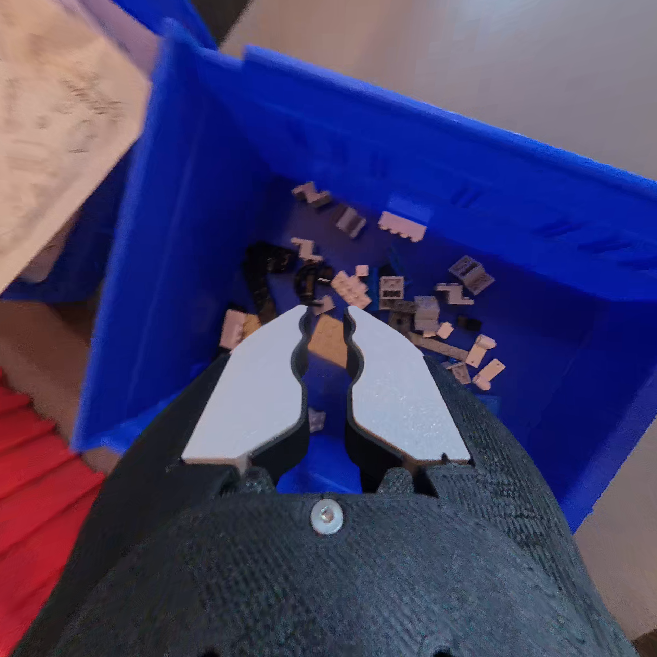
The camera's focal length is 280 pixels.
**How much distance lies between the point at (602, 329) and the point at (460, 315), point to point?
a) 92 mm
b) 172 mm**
a

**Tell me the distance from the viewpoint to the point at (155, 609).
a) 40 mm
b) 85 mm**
a

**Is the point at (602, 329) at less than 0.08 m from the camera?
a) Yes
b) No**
b

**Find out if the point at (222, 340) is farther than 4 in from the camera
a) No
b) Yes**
b

